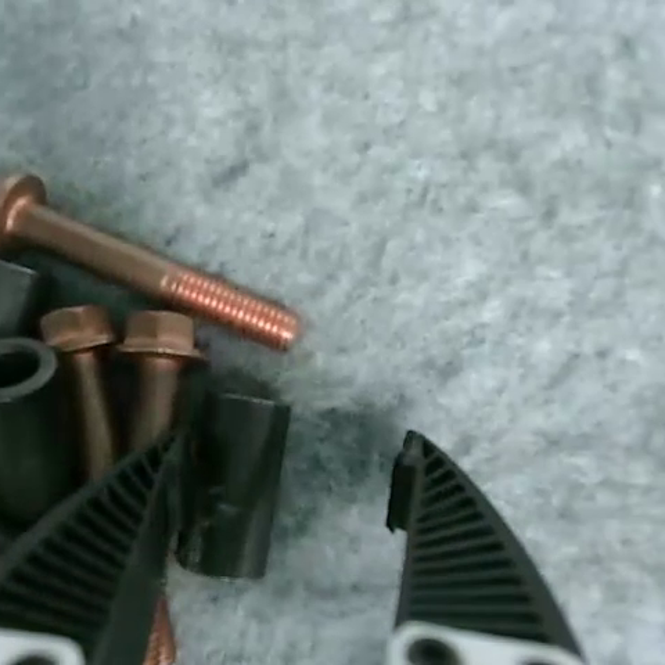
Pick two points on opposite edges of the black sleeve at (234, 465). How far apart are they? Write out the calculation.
Physical size ≈ 3.5 cm
Endpoints: (218, 576), (245, 397)
Size in the image = √((245 − 218)² + (576 − 397)²) = 181 px
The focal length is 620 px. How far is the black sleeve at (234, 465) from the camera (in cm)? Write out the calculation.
Distance from the camera = focal length × physical size ÷ size in the image = 620 × 3.5 ÷ 181 = 12.0 cm
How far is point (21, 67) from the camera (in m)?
0.151
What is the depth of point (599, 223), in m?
0.128
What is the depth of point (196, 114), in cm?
14.3
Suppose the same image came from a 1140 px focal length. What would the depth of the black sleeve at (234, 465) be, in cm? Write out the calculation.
Distance from the camera = focal length × physical size ÷ size in the image = 1140 × 3.5 ÷ 181 = 22.0 cm
